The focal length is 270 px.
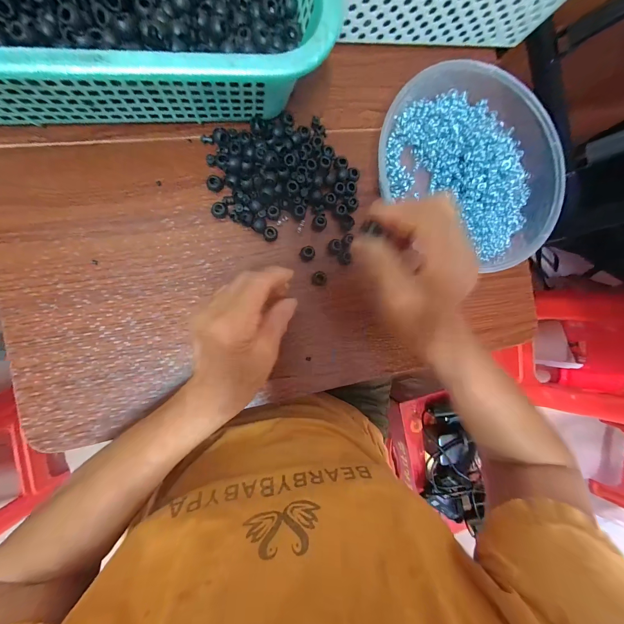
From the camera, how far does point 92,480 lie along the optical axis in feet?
0.658

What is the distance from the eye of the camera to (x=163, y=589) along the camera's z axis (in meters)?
0.160

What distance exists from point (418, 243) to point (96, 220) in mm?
294

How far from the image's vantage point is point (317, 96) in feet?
0.978

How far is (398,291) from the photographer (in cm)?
18.9

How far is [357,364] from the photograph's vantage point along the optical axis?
1.004ft

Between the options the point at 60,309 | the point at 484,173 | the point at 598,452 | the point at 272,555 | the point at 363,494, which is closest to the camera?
the point at 272,555

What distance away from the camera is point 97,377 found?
0.256 metres

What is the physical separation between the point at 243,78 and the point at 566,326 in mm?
1348

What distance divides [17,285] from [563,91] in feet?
2.351

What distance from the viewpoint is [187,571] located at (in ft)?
0.549

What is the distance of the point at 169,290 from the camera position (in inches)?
10.72

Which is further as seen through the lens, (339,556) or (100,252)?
(100,252)

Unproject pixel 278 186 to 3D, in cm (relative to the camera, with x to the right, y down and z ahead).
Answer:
(-3.5, -13.1, 27.9)

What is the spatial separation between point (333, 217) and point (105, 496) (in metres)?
0.318

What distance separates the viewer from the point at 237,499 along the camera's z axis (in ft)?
0.701

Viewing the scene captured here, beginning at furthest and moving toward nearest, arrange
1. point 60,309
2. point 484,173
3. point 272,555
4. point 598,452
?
point 598,452 → point 484,173 → point 60,309 → point 272,555

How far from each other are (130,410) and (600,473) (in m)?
1.694

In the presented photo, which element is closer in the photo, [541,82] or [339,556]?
[339,556]

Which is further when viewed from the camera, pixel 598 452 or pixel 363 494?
pixel 598 452

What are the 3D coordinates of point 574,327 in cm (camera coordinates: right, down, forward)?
(97.3, 5.7, 99.0)

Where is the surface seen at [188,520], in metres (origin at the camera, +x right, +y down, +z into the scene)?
(-0.091, 0.154, 0.197)

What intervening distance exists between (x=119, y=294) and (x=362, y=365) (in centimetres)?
26.1
